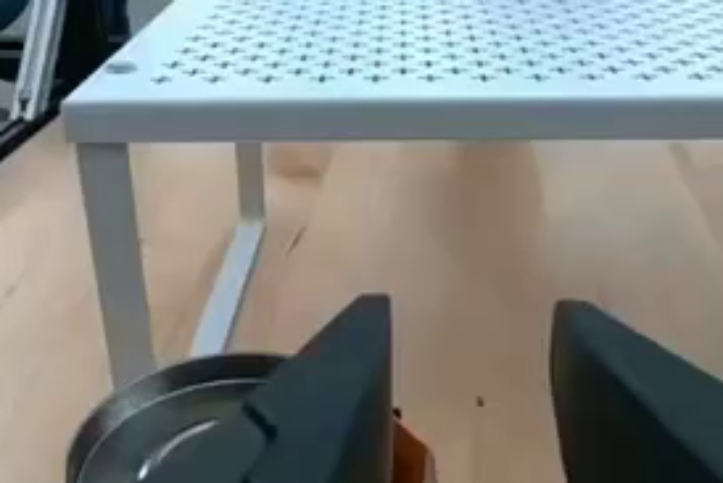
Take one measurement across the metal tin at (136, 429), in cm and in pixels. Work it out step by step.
Actual size ≈ 5.6 cm
Endpoints: (66, 482), (240, 353)
Size in the image = sqrt((240 - 66)^2 + (482 - 353)^2) = 217 px
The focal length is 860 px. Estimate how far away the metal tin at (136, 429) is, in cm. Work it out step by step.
Depth = focal length * actual size / size in the image = 860 * 5.6 / 217 = 22.2 cm
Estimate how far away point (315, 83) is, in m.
0.25
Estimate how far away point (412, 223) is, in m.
0.51
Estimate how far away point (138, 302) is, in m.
0.27
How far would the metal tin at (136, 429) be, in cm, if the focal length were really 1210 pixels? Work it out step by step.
Depth = focal length * actual size / size in the image = 1210 * 5.6 / 217 = 31.2 cm
